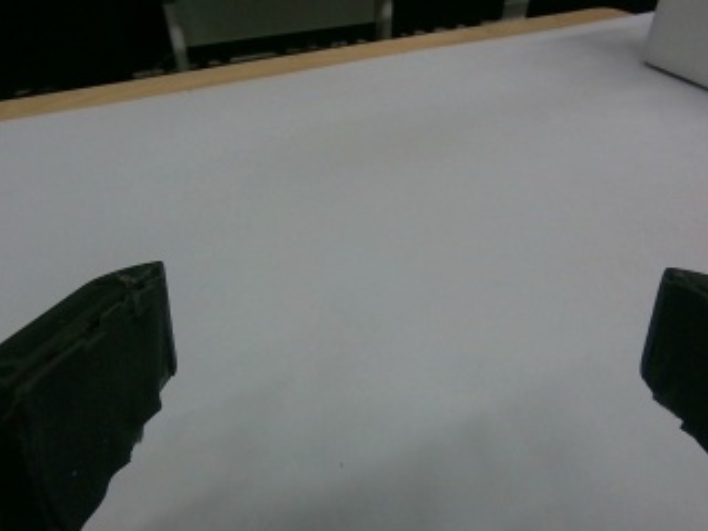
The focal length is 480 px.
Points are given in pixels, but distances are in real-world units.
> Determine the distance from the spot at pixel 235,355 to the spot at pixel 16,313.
~99 millimeters
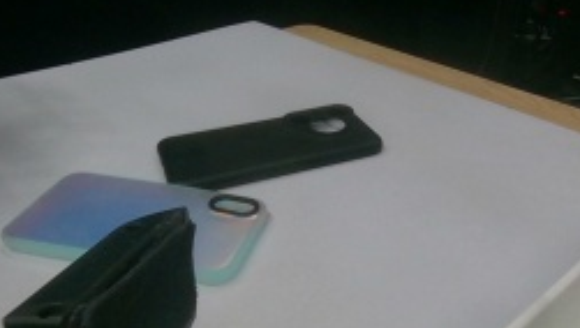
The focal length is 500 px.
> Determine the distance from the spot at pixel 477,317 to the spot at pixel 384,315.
~47 millimeters
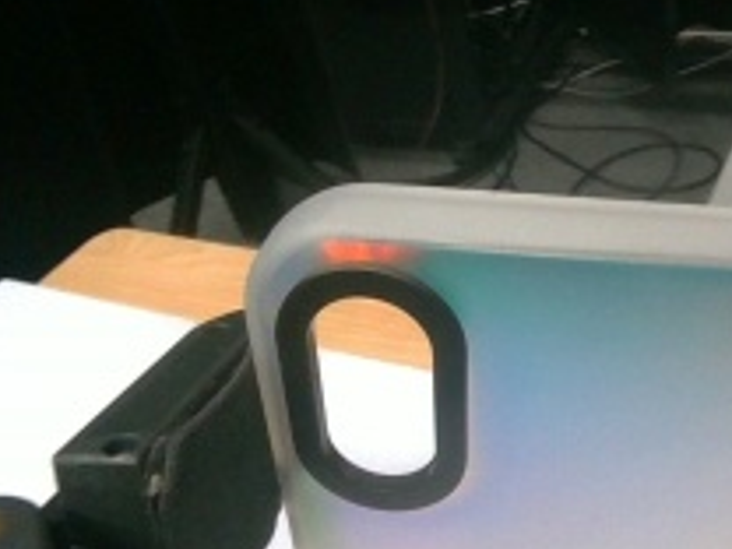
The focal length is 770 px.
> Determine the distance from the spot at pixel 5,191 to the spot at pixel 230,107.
~450 millimeters
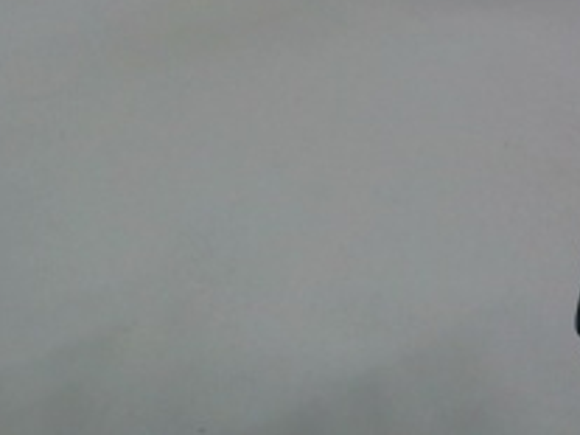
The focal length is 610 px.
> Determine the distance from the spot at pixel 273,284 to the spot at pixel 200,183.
~52 millimeters
